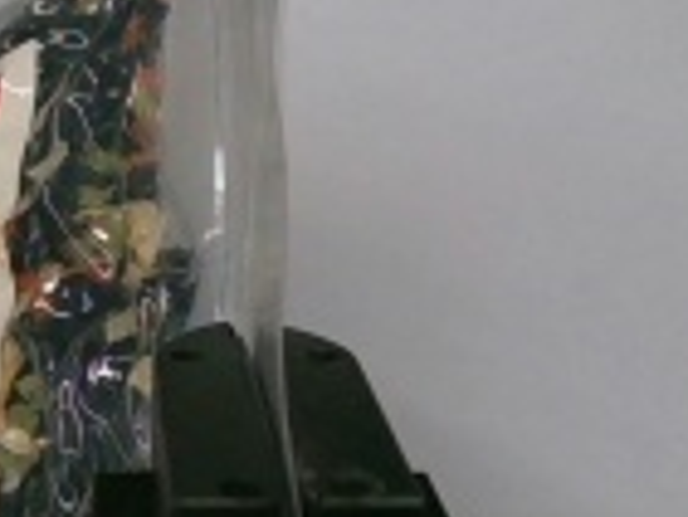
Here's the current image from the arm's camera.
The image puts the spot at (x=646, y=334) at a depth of 251 mm.
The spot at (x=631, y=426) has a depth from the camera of 234 mm.
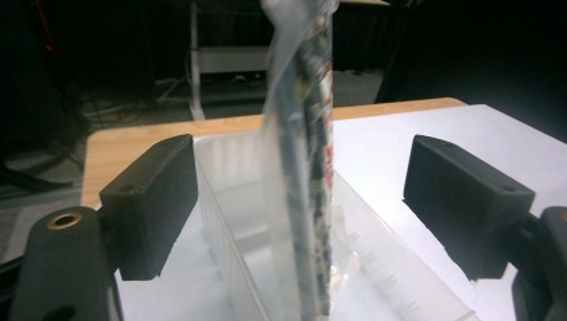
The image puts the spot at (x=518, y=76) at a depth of 1097 mm.
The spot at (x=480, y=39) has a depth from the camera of 1211 mm.
